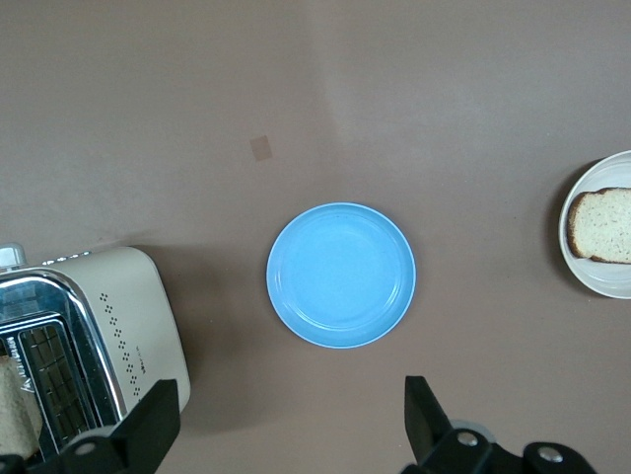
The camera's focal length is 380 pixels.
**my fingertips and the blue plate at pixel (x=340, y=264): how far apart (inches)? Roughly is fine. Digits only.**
14

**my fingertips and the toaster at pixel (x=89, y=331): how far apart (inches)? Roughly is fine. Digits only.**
11

